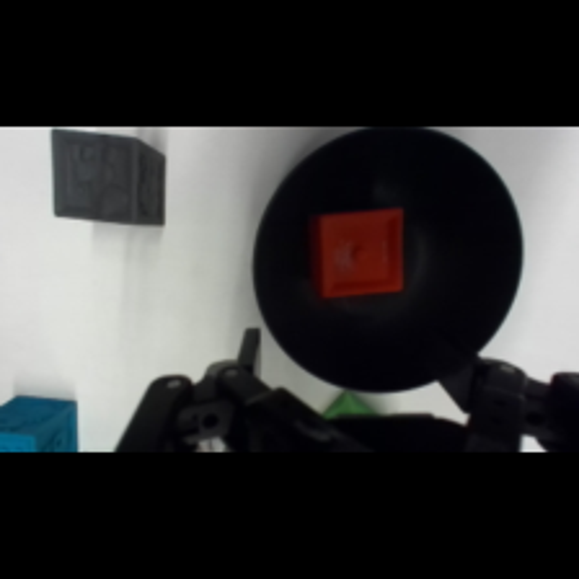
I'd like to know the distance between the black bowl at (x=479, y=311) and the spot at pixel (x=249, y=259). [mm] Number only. 180
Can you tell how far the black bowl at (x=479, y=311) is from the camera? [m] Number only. 0.227
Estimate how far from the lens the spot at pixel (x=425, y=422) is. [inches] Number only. 3.4
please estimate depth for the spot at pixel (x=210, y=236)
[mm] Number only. 260
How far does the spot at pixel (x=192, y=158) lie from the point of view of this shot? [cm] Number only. 24.8
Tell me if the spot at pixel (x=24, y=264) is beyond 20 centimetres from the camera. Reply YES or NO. YES.
